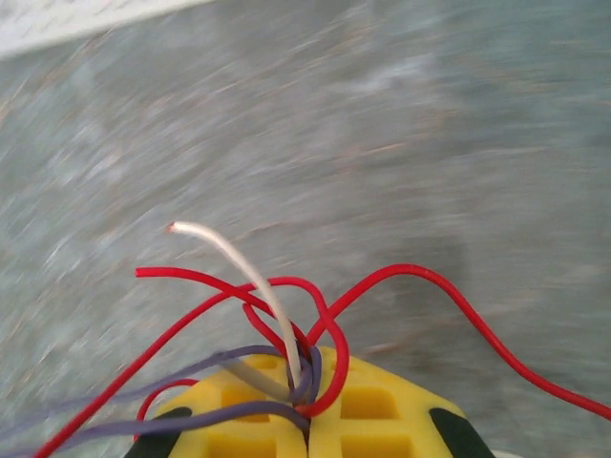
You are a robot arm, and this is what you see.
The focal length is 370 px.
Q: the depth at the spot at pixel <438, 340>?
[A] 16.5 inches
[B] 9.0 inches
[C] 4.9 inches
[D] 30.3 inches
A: C
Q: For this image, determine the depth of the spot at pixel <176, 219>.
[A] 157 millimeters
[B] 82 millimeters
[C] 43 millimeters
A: A
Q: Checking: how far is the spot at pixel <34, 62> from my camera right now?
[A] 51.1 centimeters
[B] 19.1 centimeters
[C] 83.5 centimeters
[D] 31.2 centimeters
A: B
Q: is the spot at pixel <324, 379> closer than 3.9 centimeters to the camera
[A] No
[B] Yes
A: A
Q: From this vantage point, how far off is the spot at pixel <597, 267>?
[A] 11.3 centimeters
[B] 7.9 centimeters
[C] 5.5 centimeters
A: A
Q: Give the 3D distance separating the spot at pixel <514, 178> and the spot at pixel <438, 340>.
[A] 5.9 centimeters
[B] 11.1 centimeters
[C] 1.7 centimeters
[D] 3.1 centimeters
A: A
